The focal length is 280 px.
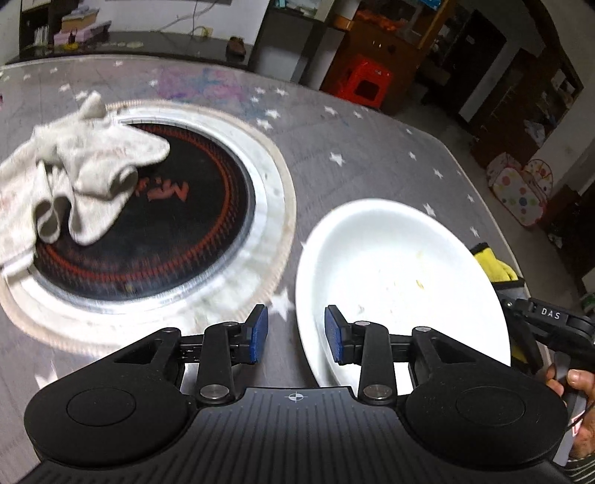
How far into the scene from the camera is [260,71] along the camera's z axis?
1.797 m

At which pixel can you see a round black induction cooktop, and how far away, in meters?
(149, 227), 0.200 meters

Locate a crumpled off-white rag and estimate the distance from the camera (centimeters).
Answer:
(78, 186), 18.2 centimeters

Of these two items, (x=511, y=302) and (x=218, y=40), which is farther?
(x=218, y=40)

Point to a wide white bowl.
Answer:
[402, 276]

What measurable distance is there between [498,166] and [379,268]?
133.18 inches

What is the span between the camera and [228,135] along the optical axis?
0.987 feet

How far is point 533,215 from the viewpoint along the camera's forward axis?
2241 millimetres

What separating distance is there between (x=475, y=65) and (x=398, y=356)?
17.332 feet

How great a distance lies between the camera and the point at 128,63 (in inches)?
13.60

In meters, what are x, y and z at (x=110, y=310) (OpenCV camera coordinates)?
(-0.124, 0.044, 0.152)

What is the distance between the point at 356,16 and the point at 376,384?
2.333 metres

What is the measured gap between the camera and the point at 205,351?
8.1 centimetres

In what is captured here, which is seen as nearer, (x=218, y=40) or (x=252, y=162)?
(x=252, y=162)

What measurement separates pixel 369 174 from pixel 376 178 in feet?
0.037

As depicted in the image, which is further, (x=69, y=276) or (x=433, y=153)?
(x=433, y=153)

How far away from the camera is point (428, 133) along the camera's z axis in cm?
272.2

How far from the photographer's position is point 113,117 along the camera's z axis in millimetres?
255

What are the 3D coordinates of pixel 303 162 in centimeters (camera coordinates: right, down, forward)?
(0.9, -9.5, 31.3)

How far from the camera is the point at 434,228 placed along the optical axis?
0.726ft
